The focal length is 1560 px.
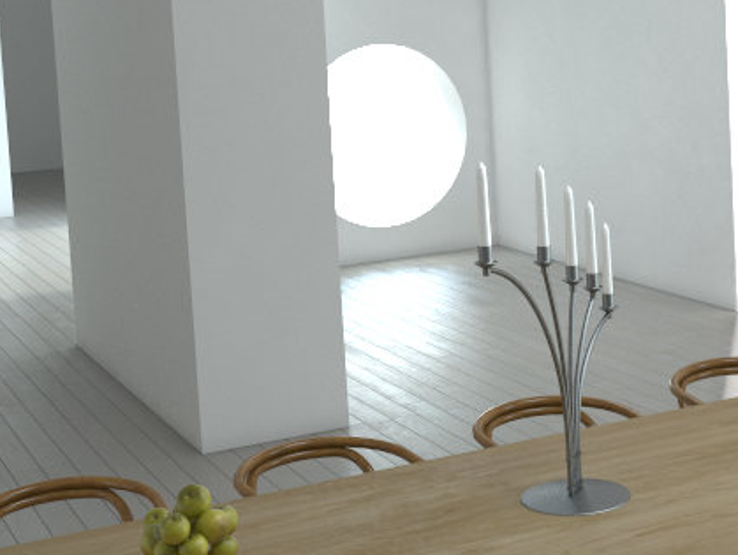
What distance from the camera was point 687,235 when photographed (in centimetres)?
964

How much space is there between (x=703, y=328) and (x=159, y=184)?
332 centimetres

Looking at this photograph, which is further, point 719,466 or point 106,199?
point 106,199

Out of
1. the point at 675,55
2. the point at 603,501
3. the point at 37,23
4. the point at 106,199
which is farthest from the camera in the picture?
the point at 37,23

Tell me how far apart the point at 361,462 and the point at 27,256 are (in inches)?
351

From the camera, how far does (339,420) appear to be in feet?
24.5

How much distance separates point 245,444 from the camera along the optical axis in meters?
7.30

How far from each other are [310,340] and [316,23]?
1462mm

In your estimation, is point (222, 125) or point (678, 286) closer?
point (222, 125)

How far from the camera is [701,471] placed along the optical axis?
3.91 meters

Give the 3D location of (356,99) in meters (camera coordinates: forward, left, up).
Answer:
(18.92, 0.15, 2.15)

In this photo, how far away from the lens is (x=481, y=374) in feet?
27.0

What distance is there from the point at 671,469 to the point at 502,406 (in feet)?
3.36

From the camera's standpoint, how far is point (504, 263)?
11.3m

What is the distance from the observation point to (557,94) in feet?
35.9

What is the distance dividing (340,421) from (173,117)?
64.0 inches

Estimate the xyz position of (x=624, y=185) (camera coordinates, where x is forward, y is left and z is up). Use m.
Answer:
(10.27, -1.69, 0.60)

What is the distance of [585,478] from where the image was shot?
3.92 m

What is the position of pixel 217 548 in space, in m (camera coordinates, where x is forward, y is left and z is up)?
(3.41, 0.31, -0.56)

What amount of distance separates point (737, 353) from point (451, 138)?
437cm

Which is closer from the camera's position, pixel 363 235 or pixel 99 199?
pixel 99 199

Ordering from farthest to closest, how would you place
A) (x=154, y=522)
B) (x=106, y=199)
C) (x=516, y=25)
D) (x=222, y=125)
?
1. (x=516, y=25)
2. (x=106, y=199)
3. (x=222, y=125)
4. (x=154, y=522)

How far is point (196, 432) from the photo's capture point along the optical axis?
23.9 ft
